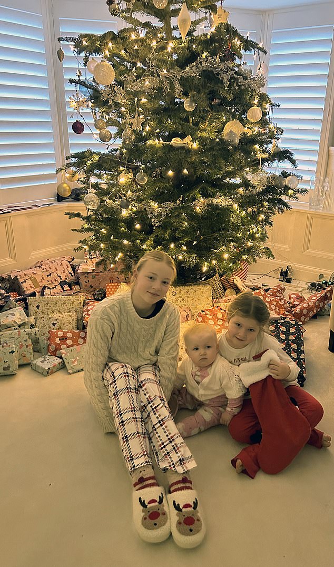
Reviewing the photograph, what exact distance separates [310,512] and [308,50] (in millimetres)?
3536

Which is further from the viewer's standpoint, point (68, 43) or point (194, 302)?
point (68, 43)

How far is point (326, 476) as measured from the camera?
5.22ft

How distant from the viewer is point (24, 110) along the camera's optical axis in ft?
10.9

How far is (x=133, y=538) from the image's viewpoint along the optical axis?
1.34m

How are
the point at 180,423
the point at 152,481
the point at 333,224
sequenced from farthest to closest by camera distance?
1. the point at 333,224
2. the point at 180,423
3. the point at 152,481

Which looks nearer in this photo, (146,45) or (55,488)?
(55,488)

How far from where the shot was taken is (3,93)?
3.17m

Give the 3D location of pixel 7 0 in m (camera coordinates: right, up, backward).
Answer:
(-1.16, 2.07, -3.05)

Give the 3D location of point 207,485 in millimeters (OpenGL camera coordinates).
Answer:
(151, -746, -1546)

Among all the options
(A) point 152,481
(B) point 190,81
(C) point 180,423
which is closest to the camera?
(A) point 152,481

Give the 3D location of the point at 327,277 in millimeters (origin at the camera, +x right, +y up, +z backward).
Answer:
(1327, 46, -3463)

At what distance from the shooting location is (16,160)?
132 inches

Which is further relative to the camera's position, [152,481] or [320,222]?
[320,222]

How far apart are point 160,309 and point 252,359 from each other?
445 mm

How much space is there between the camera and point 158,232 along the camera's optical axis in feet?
7.35

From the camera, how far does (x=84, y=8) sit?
340 cm

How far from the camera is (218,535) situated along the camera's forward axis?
53.2 inches

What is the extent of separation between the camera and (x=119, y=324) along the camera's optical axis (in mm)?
1704

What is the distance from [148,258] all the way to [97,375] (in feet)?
1.68

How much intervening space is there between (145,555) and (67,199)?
3.01m

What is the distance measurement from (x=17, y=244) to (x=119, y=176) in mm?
1320

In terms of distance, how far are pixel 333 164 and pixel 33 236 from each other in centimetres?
260
